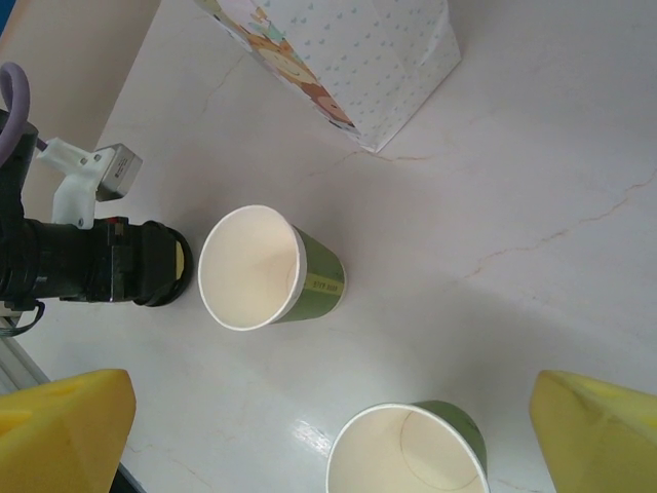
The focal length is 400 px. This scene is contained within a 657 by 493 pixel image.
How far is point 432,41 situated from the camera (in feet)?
1.00

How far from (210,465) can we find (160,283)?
0.18 meters

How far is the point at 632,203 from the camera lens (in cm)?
27.8

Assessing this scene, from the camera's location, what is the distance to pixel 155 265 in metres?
0.38

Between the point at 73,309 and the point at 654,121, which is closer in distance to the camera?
the point at 654,121

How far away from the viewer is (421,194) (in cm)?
34.9

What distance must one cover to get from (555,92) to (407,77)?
119 mm

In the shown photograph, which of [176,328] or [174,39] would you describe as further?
[174,39]

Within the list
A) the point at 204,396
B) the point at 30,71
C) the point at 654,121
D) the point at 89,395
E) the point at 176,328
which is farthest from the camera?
the point at 30,71

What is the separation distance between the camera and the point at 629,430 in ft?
0.21

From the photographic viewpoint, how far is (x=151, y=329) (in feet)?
1.51

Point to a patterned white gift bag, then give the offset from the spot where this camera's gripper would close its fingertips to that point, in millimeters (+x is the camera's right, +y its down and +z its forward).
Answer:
(359, 62), offset (21, -160, 181)

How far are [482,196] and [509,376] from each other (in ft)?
0.46

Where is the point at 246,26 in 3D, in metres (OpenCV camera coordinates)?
(-0.048, -0.134, 0.243)

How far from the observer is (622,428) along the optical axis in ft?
0.22

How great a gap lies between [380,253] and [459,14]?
9.04 inches

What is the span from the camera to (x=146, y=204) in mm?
506

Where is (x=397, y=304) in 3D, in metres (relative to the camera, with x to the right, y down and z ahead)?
(0.060, 0.049, 0.340)
